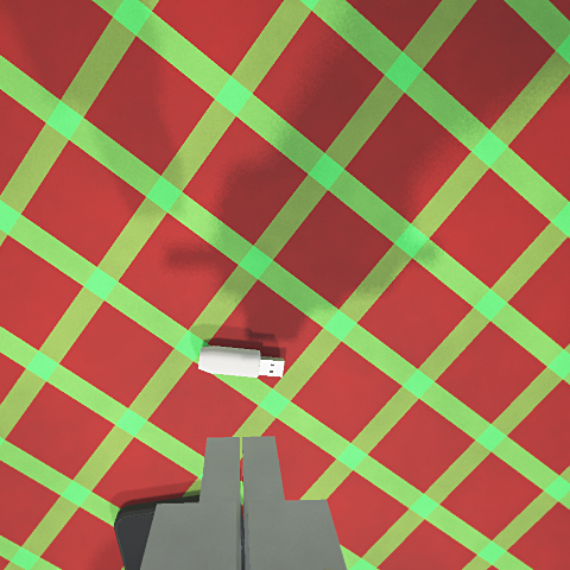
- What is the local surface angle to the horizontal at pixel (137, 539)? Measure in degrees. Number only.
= 0
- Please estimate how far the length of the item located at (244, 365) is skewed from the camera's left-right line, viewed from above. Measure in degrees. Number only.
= 8
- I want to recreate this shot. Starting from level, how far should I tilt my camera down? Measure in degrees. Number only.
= 75
